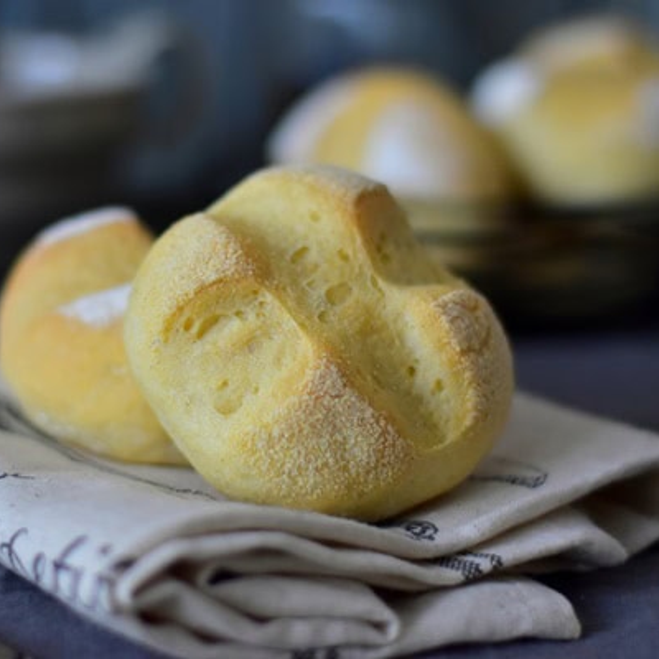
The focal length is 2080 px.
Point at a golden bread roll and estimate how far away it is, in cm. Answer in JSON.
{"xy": [317, 348], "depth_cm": 50.1}
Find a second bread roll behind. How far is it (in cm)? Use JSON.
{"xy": [79, 336], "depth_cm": 54.6}
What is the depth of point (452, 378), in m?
0.51
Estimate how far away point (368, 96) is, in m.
0.75
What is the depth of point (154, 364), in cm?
50.9
